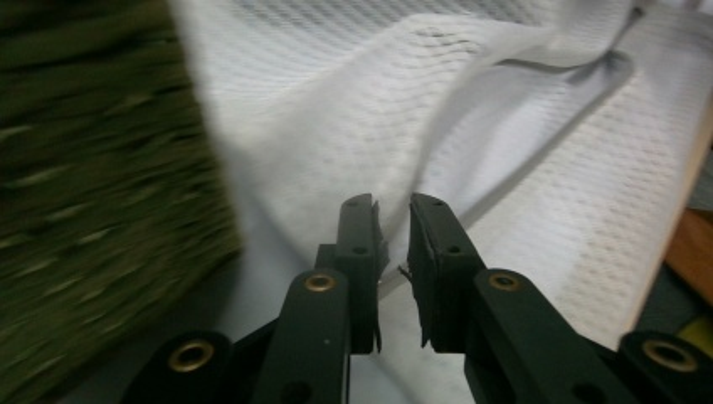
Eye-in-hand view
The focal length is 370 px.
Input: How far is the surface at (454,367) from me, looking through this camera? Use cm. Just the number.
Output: 10.0
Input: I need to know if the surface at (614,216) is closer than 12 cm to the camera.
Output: No.
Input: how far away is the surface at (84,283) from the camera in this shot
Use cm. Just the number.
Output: 7.9
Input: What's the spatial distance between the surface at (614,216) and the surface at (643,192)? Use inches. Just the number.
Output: 1.0
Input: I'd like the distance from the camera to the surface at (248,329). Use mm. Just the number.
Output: 123
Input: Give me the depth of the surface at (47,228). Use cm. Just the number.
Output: 6.2
